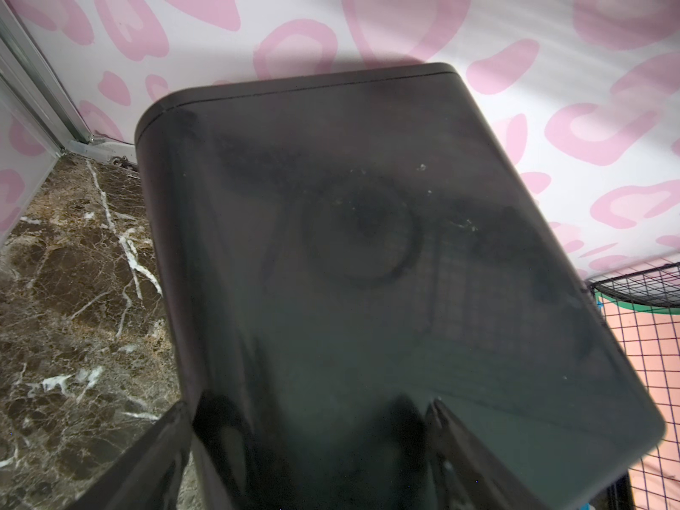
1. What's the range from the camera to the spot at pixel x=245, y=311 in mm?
95 mm
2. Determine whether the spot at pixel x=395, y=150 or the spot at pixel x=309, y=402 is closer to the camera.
The spot at pixel x=309, y=402
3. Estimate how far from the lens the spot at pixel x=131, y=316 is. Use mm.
228 mm
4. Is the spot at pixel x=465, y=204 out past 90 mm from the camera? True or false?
True
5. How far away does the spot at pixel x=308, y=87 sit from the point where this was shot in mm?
142 mm
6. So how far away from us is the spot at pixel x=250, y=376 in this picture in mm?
89 mm
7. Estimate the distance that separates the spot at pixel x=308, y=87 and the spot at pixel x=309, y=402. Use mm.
133 mm
